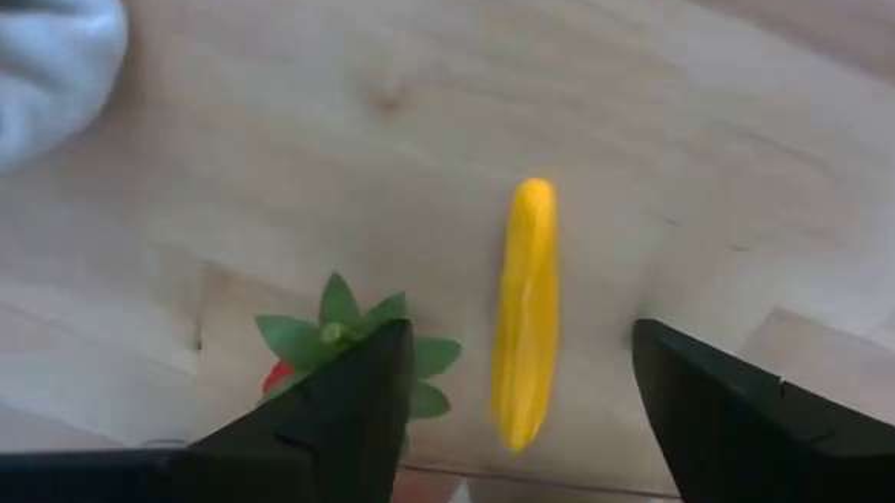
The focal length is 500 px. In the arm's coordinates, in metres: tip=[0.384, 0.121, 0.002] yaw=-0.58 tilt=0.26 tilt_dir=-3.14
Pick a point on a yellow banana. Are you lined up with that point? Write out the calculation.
Yellow banana: pixel (530, 275)
Spot straight below the gripper: (538, 340)
Error right in the picture ~ -0.002 m
Error up in the picture ~ 0.016 m
Picture right, in the arm's axes = (cos(yaw), sin(yaw)) = (cos(-0.58), sin(-0.58)) = (0.836, -0.548)
Picture up, in the arm's axes = (-sin(yaw), cos(yaw)) = (0.548, 0.836)
Move = error right * picture right + error up * picture up = -0.002 * (0.836, -0.548) + 0.016 * (0.548, 0.836) = (0.007, 0.014) m
New position = tip + move = (0.384, 0.121) + (0.007, 0.014) = (0.391, 0.135) m
Length of the move = sqrt(0.007**2 + 0.014**2) = 0.016 m
Lined up (within 0.02 m)? 0.016 < 0.02, so yes
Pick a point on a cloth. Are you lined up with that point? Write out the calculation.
Cloth: pixel (63, 17)
Spot straight below the gripper: (538, 340)
Error right in the picture ~ -0.085 m
Error up in the picture ~ 0.064 m
Picture right, in the arm's axes = (cos(yaw), sin(yaw)) = (cos(-0.58), sin(-0.58)) = (0.836, -0.548)
Picture up, in the arm's axes = (-sin(yaw), cos(yaw)) = (0.548, 0.836)
Move = error right * picture right + error up * picture up = -0.085 * (0.836, -0.548) + 0.064 * (0.548, 0.836) = (-0.036, 0.100) m
New position = tip + move = (0.384, 0.121) + (-0.036, 0.100) = (0.348, 0.221) m
Length of the move = sqrt((-0.036)**2 + 0.100**2) = 0.106 m
Lined up (within 0.02 m)? 0.106 >= 0.02, so no
